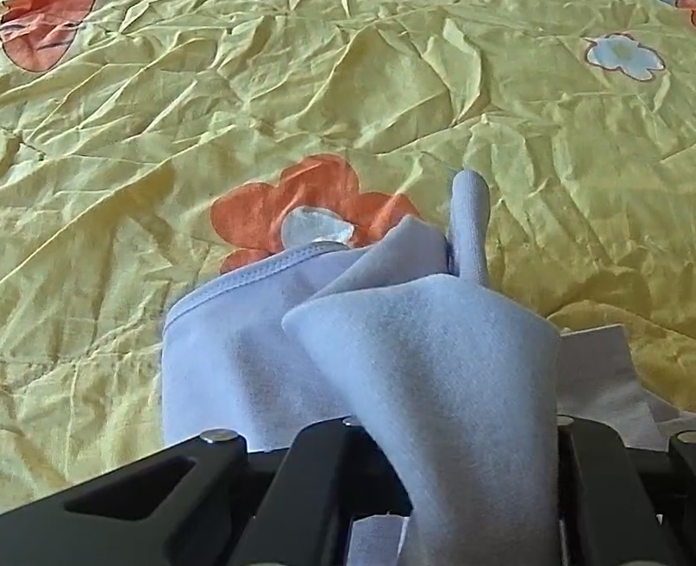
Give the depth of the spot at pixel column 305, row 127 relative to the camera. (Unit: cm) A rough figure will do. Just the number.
35
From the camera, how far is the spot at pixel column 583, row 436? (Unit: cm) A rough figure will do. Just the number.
9
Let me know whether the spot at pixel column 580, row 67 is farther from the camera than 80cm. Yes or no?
no
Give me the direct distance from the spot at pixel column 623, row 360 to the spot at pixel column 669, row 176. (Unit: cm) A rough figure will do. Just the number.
16
